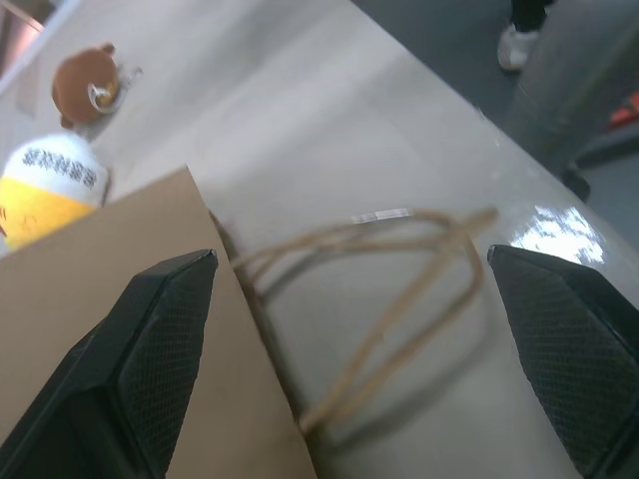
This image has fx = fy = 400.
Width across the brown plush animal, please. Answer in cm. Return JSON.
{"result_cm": 6.3}
